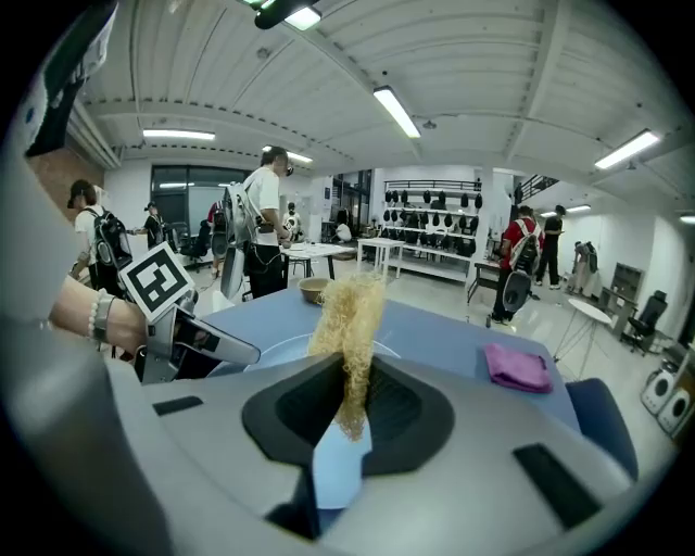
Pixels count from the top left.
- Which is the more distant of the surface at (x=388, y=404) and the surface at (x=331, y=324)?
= surface at (x=331, y=324)
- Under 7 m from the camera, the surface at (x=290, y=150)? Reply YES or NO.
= YES
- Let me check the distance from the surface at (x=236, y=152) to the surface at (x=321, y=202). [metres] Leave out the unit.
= 2.75
